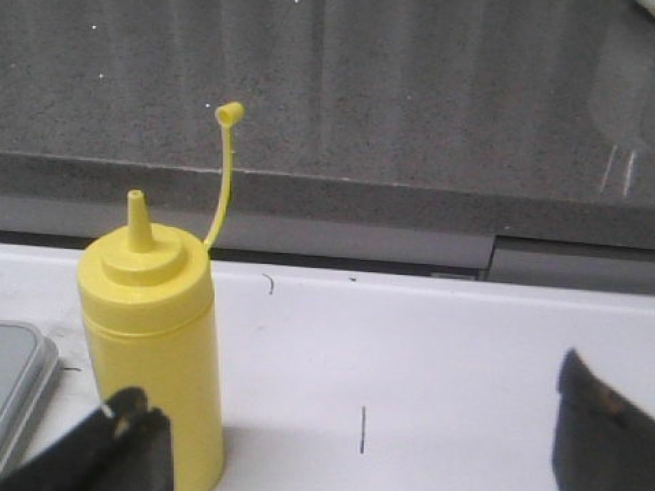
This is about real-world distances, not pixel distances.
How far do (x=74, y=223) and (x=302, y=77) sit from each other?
0.858ft

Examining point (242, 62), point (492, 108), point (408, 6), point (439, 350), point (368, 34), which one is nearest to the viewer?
point (439, 350)

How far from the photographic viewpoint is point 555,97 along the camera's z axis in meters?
0.67

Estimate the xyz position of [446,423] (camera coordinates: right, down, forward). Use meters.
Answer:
(0.081, 0.121, 0.457)

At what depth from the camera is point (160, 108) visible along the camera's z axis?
60.4 cm

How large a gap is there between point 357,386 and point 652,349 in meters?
0.24

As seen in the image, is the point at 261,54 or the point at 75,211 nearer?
the point at 75,211

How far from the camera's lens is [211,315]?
33.5cm

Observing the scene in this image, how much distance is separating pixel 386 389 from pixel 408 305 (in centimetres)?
9.2

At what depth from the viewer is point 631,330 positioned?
0.54 m

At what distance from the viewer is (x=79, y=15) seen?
2.543ft

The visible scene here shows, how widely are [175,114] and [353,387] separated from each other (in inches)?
11.39

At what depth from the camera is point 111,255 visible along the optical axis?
30.9 centimetres

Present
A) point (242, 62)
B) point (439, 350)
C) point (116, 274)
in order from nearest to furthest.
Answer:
point (116, 274), point (439, 350), point (242, 62)

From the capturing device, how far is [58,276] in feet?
1.83

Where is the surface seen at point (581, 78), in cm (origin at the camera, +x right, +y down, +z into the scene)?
(27.2, -17.8, 71.8)

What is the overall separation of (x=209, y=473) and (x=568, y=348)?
0.29 metres

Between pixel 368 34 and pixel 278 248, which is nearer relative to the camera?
pixel 278 248

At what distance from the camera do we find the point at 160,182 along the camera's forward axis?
1.747 ft

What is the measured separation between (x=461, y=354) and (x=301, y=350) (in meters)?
0.12

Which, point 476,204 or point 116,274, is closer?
point 116,274

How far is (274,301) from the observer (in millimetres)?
547

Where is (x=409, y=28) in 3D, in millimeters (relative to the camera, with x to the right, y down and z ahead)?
(99, -262, 814)
